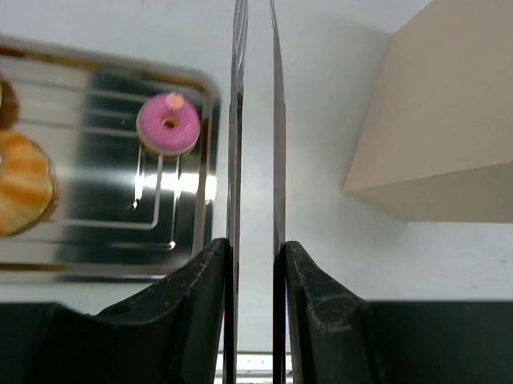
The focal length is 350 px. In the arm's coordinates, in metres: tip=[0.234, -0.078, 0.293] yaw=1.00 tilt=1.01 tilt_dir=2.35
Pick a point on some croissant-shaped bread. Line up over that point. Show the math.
Croissant-shaped bread: pixel (23, 181)
Where the gripper would land: (191, 242)
Error right in the picture: about -0.168 m
Error up in the picture: about 0.060 m
Picture right, in the arm's axes = (cos(yaw), sin(yaw)) = (cos(1.00), sin(1.00)) = (0.540, 0.841)
Picture up, in the arm's axes = (-sin(yaw), cos(yaw)) = (-0.841, 0.540)
Move = error right * picture right + error up * picture up = -0.168 * (0.540, 0.841) + 0.060 * (-0.841, 0.540) = (-0.141, -0.109) m
New position = tip + move = (0.234, -0.078) + (-0.141, -0.109) = (0.093, -0.187) m
Distance to move = sqrt((-0.141)^2 + (-0.109)^2) = 0.178 m
Lined up already (within 0.02 m)? 0.178 >= 0.02, so no
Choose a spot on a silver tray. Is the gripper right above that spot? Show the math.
Silver tray: pixel (130, 219)
Where the gripper would land: (191, 242)
Error right in the picture: about -0.070 m
Error up in the picture: about 0.026 m
Picture right, in the arm's axes = (cos(yaw), sin(yaw)) = (cos(1.00), sin(1.00)) = (0.540, 0.841)
Picture up, in the arm's axes = (-sin(yaw), cos(yaw)) = (-0.841, 0.540)
Move = error right * picture right + error up * picture up = -0.070 * (0.540, 0.841) + 0.026 * (-0.841, 0.540) = (-0.060, -0.045) m
New position = tip + move = (0.234, -0.078) + (-0.060, -0.045) = (0.174, -0.123) m
Distance to move = sqrt((-0.060)^2 + (-0.045)^2) = 0.075 m
Lined up (within 0.02 m)? 0.075 >= 0.02, so no
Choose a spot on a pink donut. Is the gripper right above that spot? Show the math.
Pink donut: pixel (167, 118)
Where the gripper would land: (191, 242)
Error right in the picture: about -0.033 m
Error up in the picture: about 0.139 m
Picture right, in the arm's axes = (cos(yaw), sin(yaw)) = (cos(1.00), sin(1.00)) = (0.540, 0.841)
Picture up, in the arm's axes = (-sin(yaw), cos(yaw)) = (-0.841, 0.540)
Move = error right * picture right + error up * picture up = -0.033 * (0.540, 0.841) + 0.139 * (-0.841, 0.540) = (-0.135, 0.047) m
New position = tip + move = (0.234, -0.078) + (-0.135, 0.047) = (0.099, -0.031) m
Distance to move = sqrt((-0.135)^2 + 0.047^2) = 0.143 m
Lined up (within 0.02 m)? 0.143 >= 0.02, so no
